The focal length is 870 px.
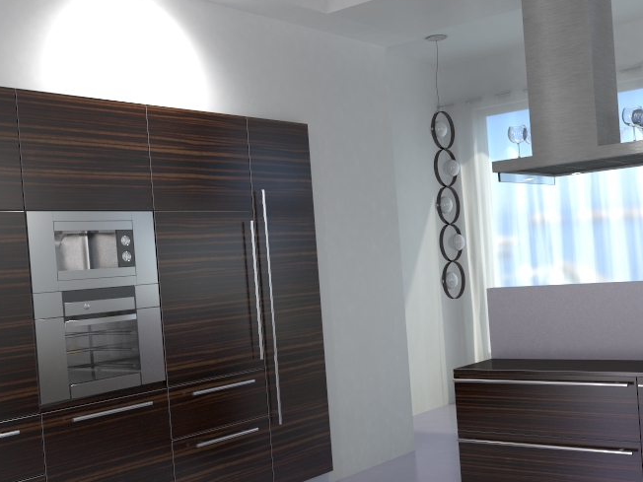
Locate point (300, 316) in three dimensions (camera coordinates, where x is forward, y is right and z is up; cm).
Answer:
(584, -14, -51)

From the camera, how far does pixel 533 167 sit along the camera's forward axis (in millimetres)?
5357

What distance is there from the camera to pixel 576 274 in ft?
27.0

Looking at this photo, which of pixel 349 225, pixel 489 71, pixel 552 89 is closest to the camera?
pixel 552 89

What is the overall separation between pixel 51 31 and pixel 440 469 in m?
3.85

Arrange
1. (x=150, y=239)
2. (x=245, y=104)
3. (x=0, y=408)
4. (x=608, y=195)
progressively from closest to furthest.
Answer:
(x=0, y=408) → (x=150, y=239) → (x=245, y=104) → (x=608, y=195)

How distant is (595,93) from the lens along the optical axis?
16.8 feet

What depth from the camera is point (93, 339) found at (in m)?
4.58

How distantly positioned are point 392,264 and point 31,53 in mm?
3255

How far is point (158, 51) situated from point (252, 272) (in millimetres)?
1443

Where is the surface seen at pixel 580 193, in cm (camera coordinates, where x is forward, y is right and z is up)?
(817, 244, 44)

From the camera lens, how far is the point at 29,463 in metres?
4.24

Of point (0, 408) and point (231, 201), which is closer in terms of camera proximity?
point (0, 408)

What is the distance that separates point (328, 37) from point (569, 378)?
122 inches

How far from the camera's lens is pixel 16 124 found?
435cm

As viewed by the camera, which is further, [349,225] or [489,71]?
[489,71]

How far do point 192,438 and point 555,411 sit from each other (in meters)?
2.06

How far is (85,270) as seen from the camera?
15.0ft

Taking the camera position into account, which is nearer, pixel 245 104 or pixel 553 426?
pixel 553 426

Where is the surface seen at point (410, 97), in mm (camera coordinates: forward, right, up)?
(8761, 892, 1433)

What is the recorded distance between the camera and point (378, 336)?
260 inches

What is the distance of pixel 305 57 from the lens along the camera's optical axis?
20.3 feet

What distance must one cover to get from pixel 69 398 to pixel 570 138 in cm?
319
